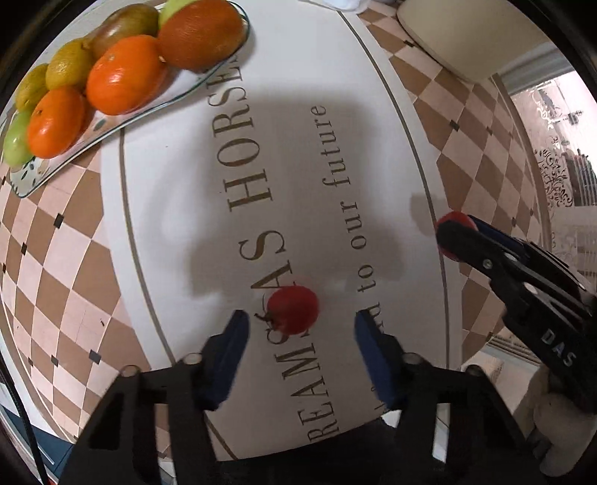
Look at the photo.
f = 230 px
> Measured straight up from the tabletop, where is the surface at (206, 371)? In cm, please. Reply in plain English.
It's 7.3 cm up.
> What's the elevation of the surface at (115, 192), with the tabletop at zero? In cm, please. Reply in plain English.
It's 0.0 cm up.
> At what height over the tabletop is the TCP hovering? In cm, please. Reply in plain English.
The tips are 1.9 cm up.
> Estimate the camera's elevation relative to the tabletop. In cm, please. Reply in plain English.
The camera is at 14.6 cm.
